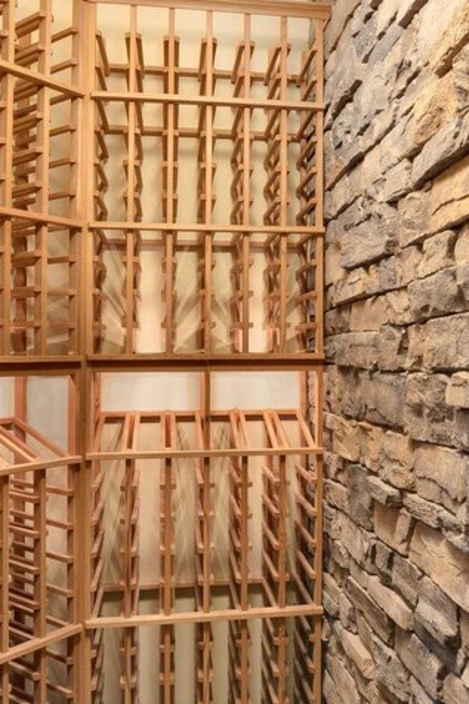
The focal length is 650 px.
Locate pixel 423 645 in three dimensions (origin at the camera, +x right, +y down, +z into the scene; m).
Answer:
(0.39, 0.61, 1.28)

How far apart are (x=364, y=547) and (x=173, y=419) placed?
0.84 m

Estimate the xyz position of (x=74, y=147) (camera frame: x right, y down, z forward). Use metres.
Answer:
(-0.50, -0.63, 2.12)

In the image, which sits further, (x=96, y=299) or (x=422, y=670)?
(x=96, y=299)

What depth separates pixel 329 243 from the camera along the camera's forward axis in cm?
215

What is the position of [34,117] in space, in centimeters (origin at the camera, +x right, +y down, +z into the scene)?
(-60, -70, 206)

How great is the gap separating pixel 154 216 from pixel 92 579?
129 centimetres

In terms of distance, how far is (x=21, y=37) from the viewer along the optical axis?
213cm

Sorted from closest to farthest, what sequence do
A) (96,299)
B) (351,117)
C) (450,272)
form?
(450,272), (351,117), (96,299)

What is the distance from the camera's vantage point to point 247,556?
6.74 feet

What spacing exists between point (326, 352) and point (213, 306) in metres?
0.48

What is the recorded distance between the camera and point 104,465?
2250 millimetres

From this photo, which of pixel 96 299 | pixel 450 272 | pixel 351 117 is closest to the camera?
pixel 450 272

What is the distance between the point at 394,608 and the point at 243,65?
67.2 inches

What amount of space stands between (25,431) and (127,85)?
1.18 m

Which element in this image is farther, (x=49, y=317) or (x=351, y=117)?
(x=49, y=317)

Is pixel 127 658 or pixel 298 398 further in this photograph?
pixel 298 398

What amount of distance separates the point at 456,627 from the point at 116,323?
5.19ft

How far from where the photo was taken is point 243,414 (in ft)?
7.50

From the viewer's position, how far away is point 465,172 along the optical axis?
3.86 ft

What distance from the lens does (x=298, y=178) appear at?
237 cm

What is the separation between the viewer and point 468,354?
1.14 metres

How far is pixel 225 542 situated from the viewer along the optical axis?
2.36 m
